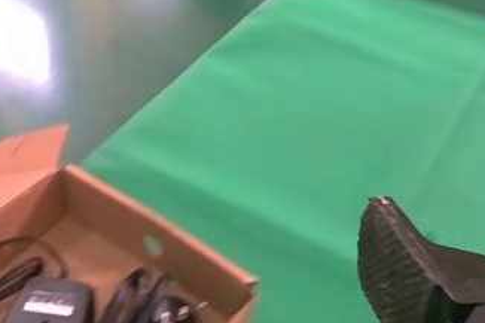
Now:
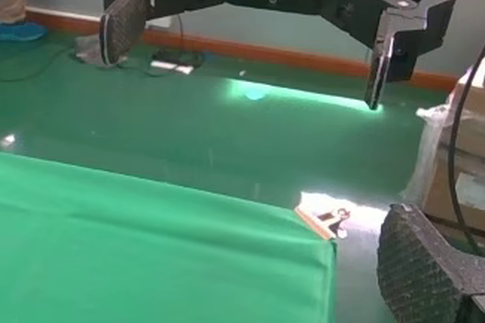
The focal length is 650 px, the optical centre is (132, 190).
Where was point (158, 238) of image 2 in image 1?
out of view
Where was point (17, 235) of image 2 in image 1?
[409, 104]
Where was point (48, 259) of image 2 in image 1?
[459, 145]
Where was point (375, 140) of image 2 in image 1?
out of view
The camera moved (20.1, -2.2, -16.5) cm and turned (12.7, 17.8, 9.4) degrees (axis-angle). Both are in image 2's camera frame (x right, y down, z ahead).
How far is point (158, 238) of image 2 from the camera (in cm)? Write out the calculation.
In image 1: out of view, so can't triangulate
Depth by eye ≈ 81.8 cm
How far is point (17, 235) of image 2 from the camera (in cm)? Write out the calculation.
In image 1: (409, 104)
Lens distortion: small
With the camera's turn undone = (409, 104) rotated by (-12.7, -17.8, -9.4) degrees = (186, 226)
Disparity in x = 186 - 17 = 169 px
Pixels from centre = 186 - 132 = 54 px
Depth = (focal length * move right - pixels from centre * move ahead) / disparity = (650 * 20.1 - 54 * (-16.5)) / 169 = (13065 - (-891)) / 169 = 13956 / 169 = 82.6 cm
